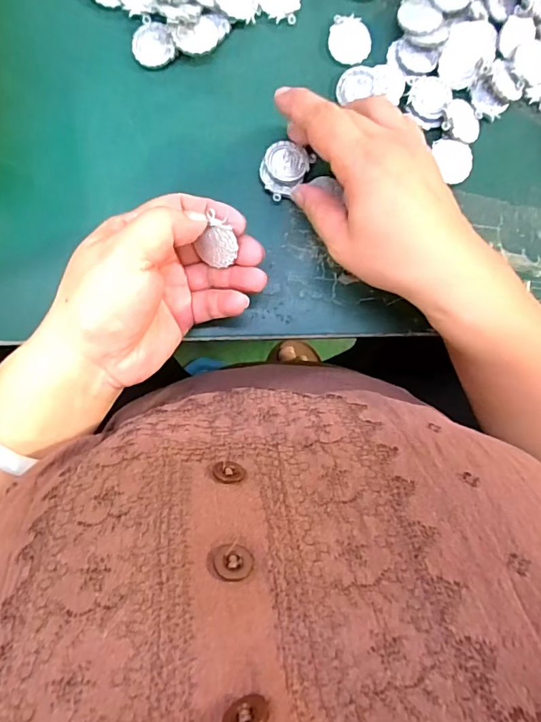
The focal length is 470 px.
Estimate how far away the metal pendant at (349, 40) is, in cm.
30.0
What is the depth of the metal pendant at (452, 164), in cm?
30.0
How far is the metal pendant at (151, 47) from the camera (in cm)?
28.9
